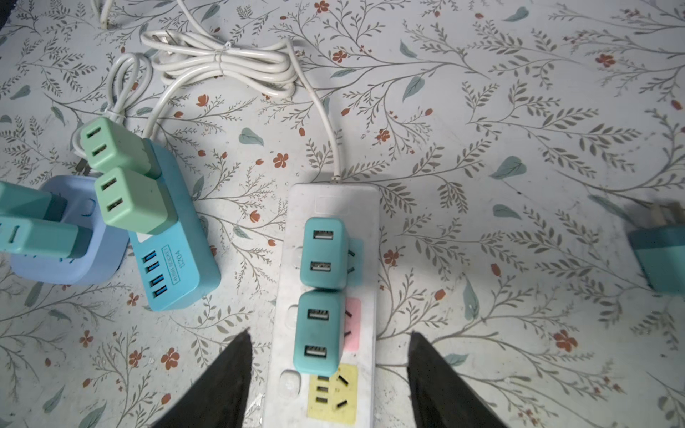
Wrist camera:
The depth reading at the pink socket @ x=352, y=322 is 7 inches.
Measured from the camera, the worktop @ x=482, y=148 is 9 inches away.
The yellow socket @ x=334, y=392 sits 7 inches from the camera.
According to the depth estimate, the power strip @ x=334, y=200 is 8 inches from the camera.
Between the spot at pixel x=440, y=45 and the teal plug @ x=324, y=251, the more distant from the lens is the spot at pixel x=440, y=45.
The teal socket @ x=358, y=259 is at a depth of 7 inches.
